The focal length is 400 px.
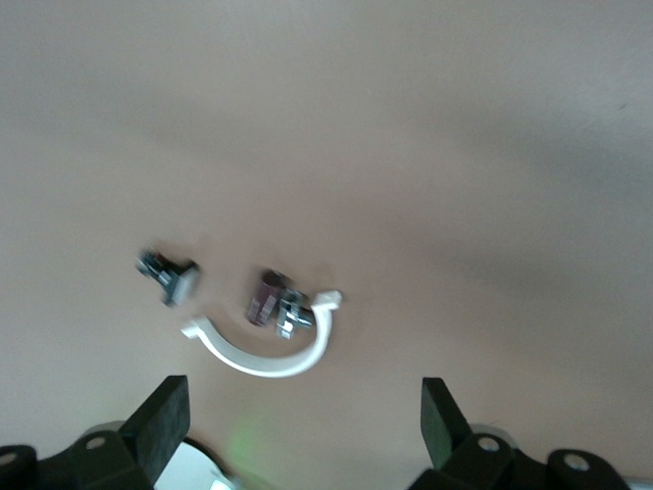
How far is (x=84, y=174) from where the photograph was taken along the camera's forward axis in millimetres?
423

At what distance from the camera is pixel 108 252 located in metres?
0.468

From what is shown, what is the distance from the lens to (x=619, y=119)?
32.4cm

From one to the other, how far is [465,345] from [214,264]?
30.2cm

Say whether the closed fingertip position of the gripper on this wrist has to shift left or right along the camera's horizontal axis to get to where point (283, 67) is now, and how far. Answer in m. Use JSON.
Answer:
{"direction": "left", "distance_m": 0.031}

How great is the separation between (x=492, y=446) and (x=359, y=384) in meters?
0.418

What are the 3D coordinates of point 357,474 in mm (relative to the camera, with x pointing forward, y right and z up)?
(589, 42, -337)

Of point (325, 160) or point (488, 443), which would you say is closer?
point (488, 443)

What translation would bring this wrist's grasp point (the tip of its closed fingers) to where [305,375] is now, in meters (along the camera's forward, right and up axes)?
(0.347, -0.021, -0.100)

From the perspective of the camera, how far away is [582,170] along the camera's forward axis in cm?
34.6

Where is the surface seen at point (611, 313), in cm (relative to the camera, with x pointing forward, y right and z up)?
(40.5, 29.2, -6.7)

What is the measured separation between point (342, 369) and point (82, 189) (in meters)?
0.366

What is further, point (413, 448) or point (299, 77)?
point (413, 448)

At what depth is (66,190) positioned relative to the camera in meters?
0.436

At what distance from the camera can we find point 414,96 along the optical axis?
339 millimetres

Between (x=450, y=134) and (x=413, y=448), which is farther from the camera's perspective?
(x=413, y=448)

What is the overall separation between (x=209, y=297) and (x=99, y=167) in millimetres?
186

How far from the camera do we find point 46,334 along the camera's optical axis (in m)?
0.549

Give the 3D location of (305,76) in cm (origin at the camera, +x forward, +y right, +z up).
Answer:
(34.5, -2.1, 15.2)

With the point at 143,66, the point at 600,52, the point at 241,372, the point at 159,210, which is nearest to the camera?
the point at 600,52

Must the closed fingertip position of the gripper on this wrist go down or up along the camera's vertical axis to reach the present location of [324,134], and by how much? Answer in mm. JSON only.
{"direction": "up", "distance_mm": 169}

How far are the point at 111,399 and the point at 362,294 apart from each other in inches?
17.13

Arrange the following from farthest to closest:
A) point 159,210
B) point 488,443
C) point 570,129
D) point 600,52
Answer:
point 159,210 → point 570,129 → point 600,52 → point 488,443

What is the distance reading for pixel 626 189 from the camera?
34.7 cm

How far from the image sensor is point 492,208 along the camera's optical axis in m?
0.374

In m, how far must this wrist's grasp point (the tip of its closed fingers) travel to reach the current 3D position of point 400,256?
0.267

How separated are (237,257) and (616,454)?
532 mm
